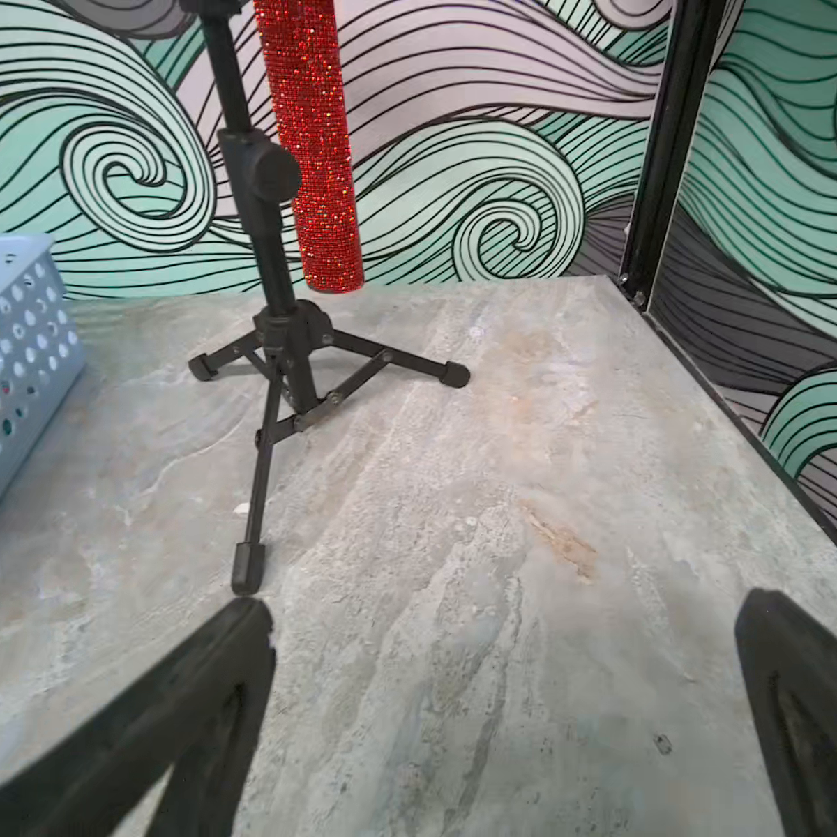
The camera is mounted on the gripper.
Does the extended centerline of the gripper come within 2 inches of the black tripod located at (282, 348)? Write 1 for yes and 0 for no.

0

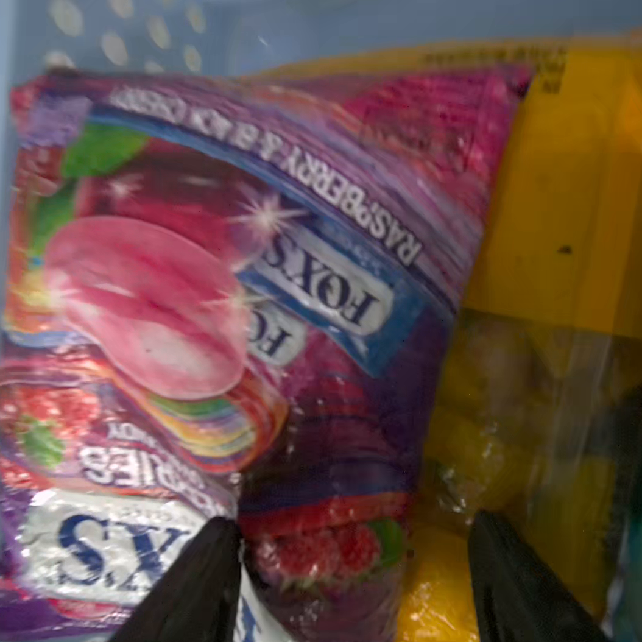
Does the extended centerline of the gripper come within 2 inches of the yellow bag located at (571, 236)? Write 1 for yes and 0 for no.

0

